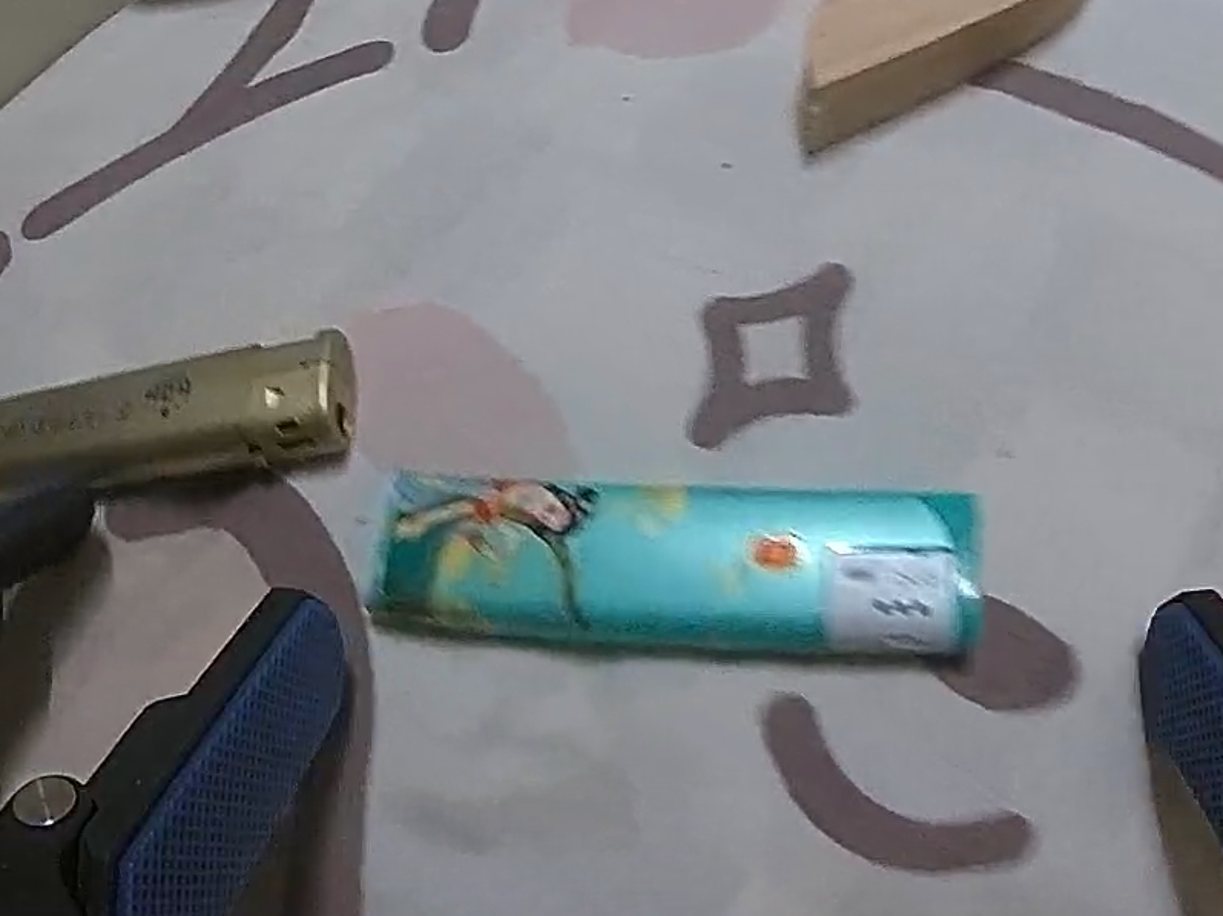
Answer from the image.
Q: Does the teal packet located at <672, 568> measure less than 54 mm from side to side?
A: yes
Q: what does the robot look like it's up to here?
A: The gripper is open around an object lying on the patterned surface, seemingly about to pick it up.
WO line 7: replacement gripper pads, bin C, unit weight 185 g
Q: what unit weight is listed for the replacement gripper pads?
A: The listed unit weight is 185 g.
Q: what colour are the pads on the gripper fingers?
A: The gripper pads are dark blue.
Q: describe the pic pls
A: An open two-finger gripper is over a pale patterned cloth with a shiny printed teal item between its fingers, a gold-coloured cylindrical or lighter-like object to the left and a piece of wood at the top right.
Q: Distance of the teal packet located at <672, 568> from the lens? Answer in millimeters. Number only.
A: 114
